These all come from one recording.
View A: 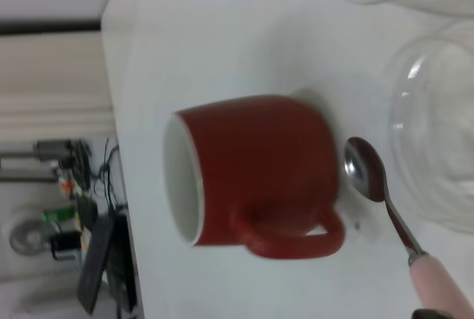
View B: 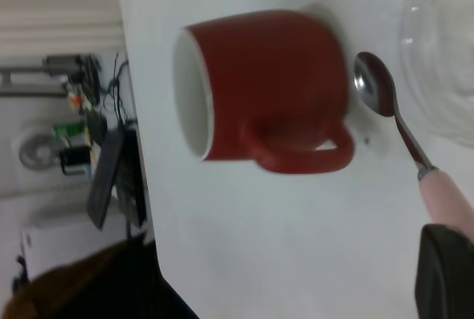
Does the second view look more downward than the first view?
yes

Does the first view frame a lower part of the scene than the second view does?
no

